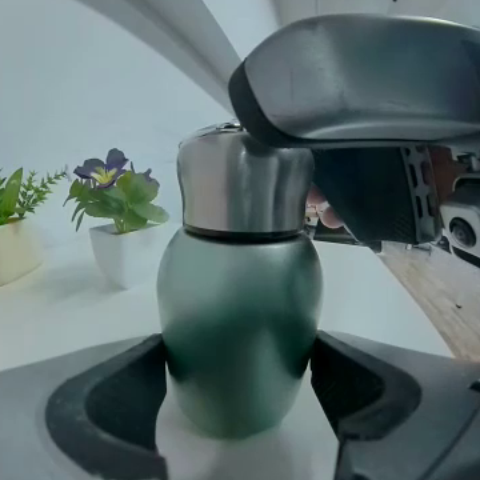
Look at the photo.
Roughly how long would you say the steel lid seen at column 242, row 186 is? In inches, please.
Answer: 1.7 in.
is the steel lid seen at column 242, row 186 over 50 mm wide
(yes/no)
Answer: No.
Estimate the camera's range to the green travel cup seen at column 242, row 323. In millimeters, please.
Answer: 57 mm.
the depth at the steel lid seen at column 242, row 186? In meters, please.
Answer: 0.055 m.
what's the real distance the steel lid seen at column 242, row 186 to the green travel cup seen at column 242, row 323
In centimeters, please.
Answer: 4.0 cm.
